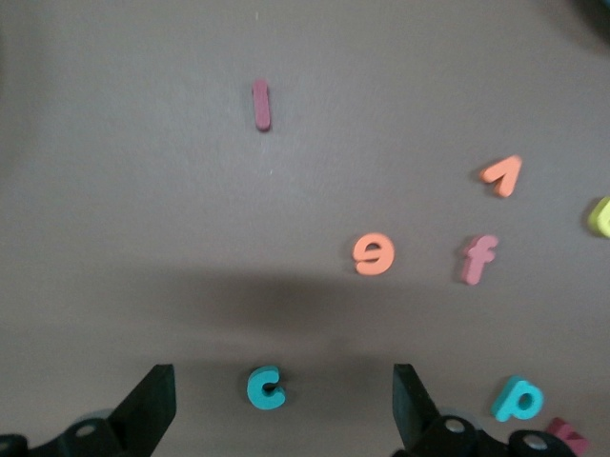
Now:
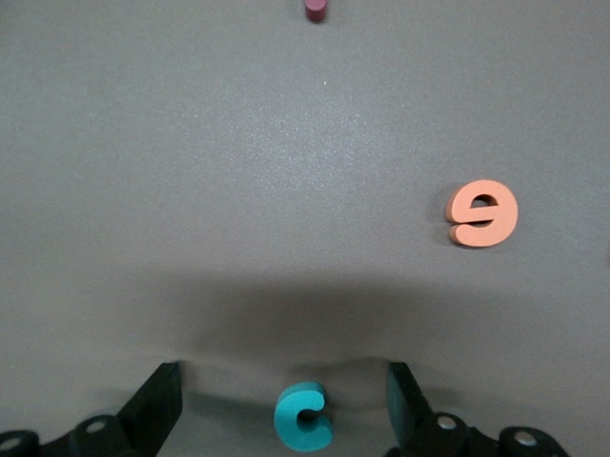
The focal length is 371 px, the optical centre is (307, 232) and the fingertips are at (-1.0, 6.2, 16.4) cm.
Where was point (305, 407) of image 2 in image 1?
[267, 381]
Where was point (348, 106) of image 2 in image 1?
[286, 185]
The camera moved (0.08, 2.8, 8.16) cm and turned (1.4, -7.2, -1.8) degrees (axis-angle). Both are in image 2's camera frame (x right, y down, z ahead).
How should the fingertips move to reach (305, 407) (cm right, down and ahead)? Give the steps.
In image 1: (267, 381)
Lens distortion: small
Without the rotation = (267, 381) rotated by (-1.4, 7.2, 1.8) degrees = (309, 390)
Disparity in y = 390 − 407 = -17 px
Pixels from centre = 390 − 232 = 158 px
Depth = (focal length × move down − pixels from centre × move ahead) / disparity = (371 × 2.8 − 158 × 8.16) / (-17) = (1038.8 − 1289.28) / (-17) = -250.48 / (-17) = 14.7 cm
Right of the camera = (x − centre x) × depth / focal length = (305 − 307) × 14.7 / 371 = -0.1 cm
Down from the camera = (y − centre y) × depth / focal length = (407 − 232) × 14.7 / 371 = 6.9 cm
From the fingertips = (right, down, depth) − fingertips = (-0.1, 6.9, 14.7) − (-1.0, 6.2, 16.4) = (0.9, 0.7, -1.7) cm
Between the fingers? yes
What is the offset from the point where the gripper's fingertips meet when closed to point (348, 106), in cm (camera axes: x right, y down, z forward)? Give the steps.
In image 1: (286, 185)
Lens distortion: small
Without the rotation = (286, 185) rotated by (-1.4, 7.2, 1.8) degrees = (334, 194)
Disparity in y = 194 − 106 = 88 px
Pixels from centre = 194 − 232 = -38 px
Depth = (focal length × move down − pixels from centre × move ahead) / disparity = (371 × 2.8 − (-38) × 8.16) / 88 = (1038.8 − (-310.08)) / 88 = 1348.88 / 88 = 15.3 cm
Right of the camera = (x − centre x) × depth / focal length = (348 − 307) × 15.3 / 371 = 1.7 cm
Down from the camera = (y − centre y) × depth / focal length = (106 − 232) × 15.3 / 371 = -5.2 cm
From the fingertips = (right, down, depth) − fingertips = (1.7, -5.2, 15.3) − (-1.0, 6.2, 16.4) = (2.7, -11.4, -1.1) cm
Between the fingers? no
